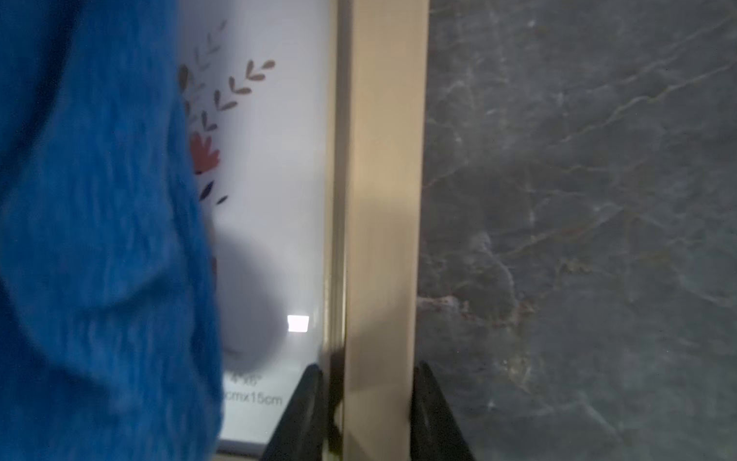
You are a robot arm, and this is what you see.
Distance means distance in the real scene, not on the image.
**Distance between the spot at pixel (x=335, y=245) and the spot at pixel (x=616, y=404) please
Use a full sentence.**
A string stretched from the spot at pixel (x=335, y=245) to the spot at pixel (x=616, y=404) would measure 9.2 cm.

**From the viewpoint of this shot, is the spot at pixel (x=645, y=204) under 13 cm away? Yes or no?**
Yes.

**How far is the spot at pixel (x=551, y=177) from the spot at pixel (x=530, y=434)? Use a full sentence.**
The spot at pixel (x=530, y=434) lies at a distance from the spot at pixel (x=551, y=177) of about 7.2 cm.

**does the spot at pixel (x=6, y=85) sit closer to the lens than the spot at pixel (x=616, y=404) does
Yes or no?**
Yes.

